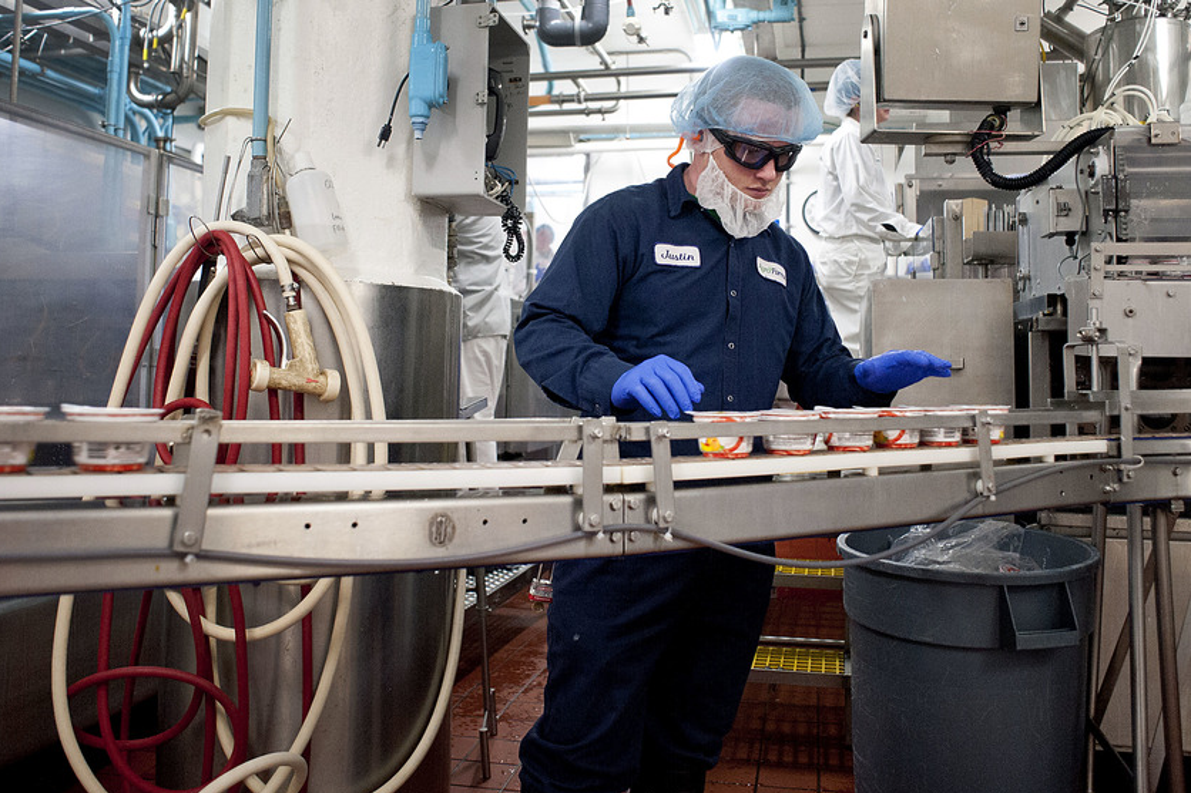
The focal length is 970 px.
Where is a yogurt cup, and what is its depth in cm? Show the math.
Position in the image: (110, 450)
Opposite edges: (61, 413), (150, 449)
Apparent size = sqrt((150 - 61)**2 + (449 - 413)**2) = 96 px
True size ~ 9.2 cm
Depth = focal length * true size / apparent size = 970 * 9.2 / 96 = 93.0 cm
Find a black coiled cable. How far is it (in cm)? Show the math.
Position in the image: (1033, 175)
Opposite edges: (972, 155), (1113, 130)
Apparent size = sqrt((1113 - 972)**2 + (155 - 130)**2) = 143 px
True size ~ 27.3 cm
Depth = focal length * true size / apparent size = 970 * 27.3 / 143 = 185.2 cm
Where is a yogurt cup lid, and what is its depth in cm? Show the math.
Position in the image: (110, 413)
Opposite edges: (61, 410), (164, 413)
Apparent size = sqrt((164 - 61)**2 + (413 - 410)**2) = 103 px
True size ~ 10.4 cm
Depth = focal length * true size / apparent size = 970 * 10.4 / 103 = 97.9 cm
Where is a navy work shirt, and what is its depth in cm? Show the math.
Position in the image: (681, 311)
Opposite edges: (539, 285), (889, 396)
Apparent size = sqrt((889 - 539)**2 + (396 - 285)**2) = 367 px
True size ~ 62.3 cm
Depth = focal length * true size / apparent size = 970 * 62.3 / 367 = 164.7 cm
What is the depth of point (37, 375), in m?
2.244
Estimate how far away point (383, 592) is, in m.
1.657
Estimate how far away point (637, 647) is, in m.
1.530
